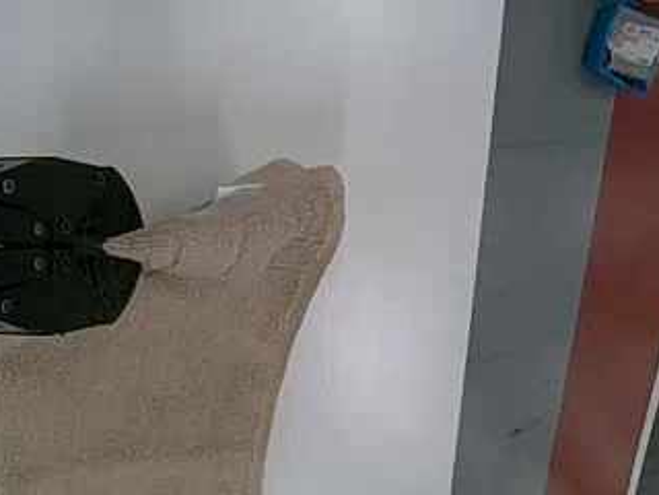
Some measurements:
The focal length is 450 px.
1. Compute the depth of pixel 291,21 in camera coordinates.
10.1 in.
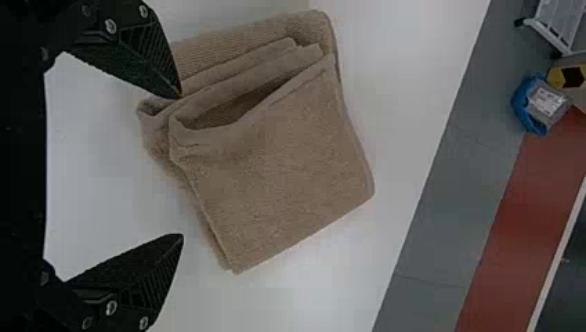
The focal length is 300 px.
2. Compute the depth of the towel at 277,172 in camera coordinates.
10.9 in.
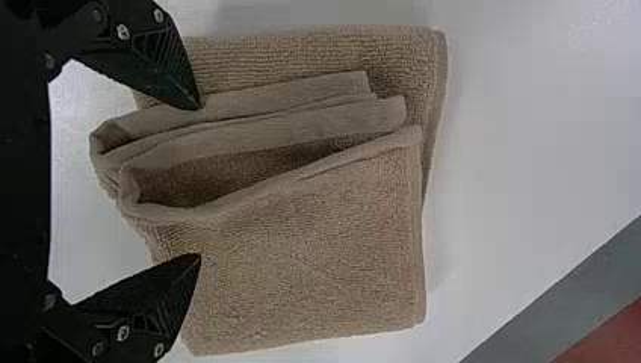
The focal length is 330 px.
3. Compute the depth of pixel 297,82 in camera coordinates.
7.3 in.
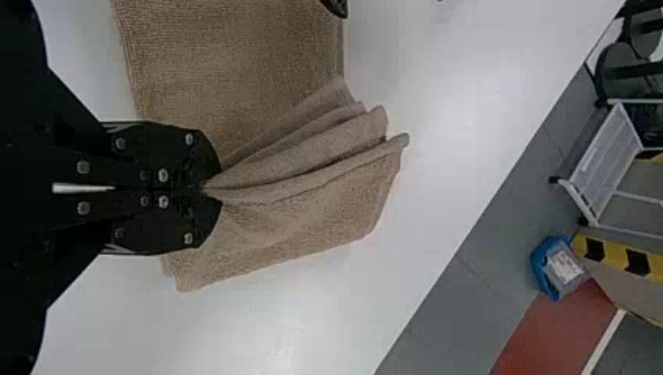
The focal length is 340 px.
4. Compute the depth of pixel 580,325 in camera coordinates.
84.3 in.
